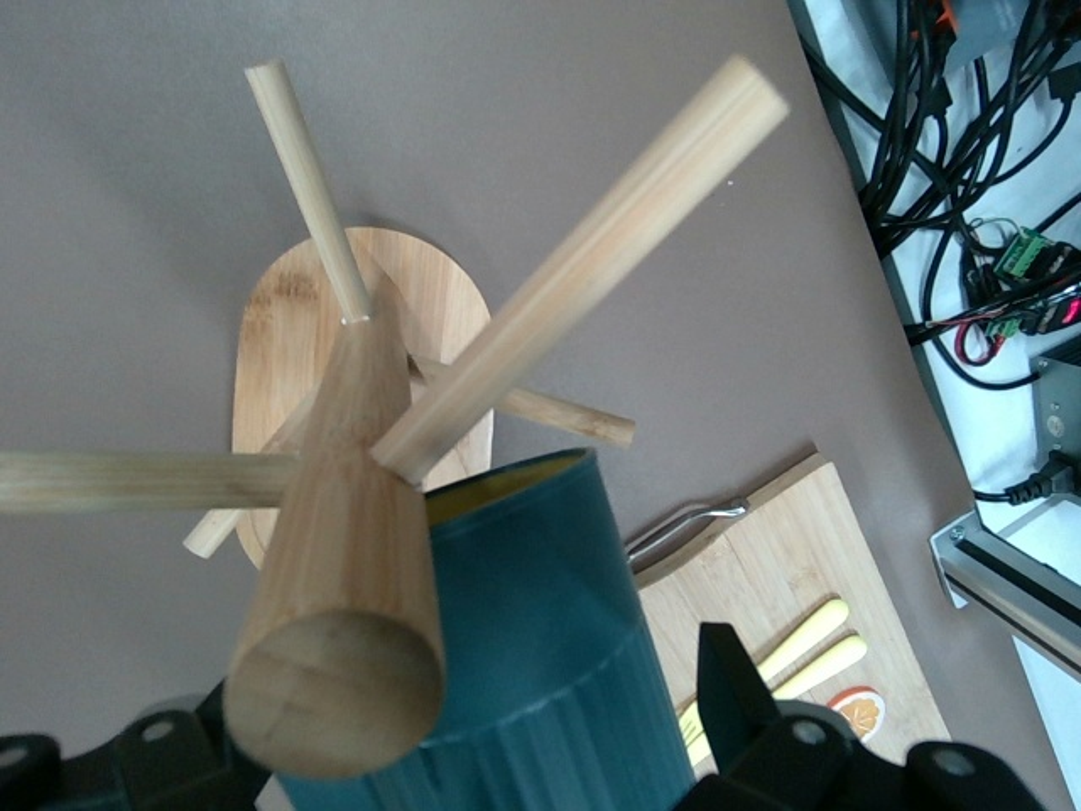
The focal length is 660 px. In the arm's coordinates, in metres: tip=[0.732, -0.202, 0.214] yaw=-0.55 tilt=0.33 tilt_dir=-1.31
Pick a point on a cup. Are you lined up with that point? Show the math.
Cup: pixel (524, 651)
Going straight down, the gripper lands at: (433, 409)
Gap right in the picture ≈ -0.002 m
Gap up in the picture ≈ 0.032 m, after correcting for the viewing angle (in raw pixels, the point is below the landing spot)
Picture right, in the arm's axes = (cos(yaw), sin(yaw)) = (cos(-0.55), sin(-0.55)) = (0.853, -0.523)
Picture up, in the arm's axes = (-sin(yaw), cos(yaw)) = (0.523, 0.853)
Move = gap right * picture right + gap up * picture up = -0.002 * (0.853, -0.523) + 0.032 * (0.523, 0.853) = (0.015, 0.028) m
Goal = tip + move = (0.732, -0.202) + (0.015, 0.028) = (0.747, -0.174) m
Distance to move = sqrt(0.015^2 + 0.028^2) = 0.032 m
Lined up (within 0.02 m)? 0.032 >= 0.02, so no
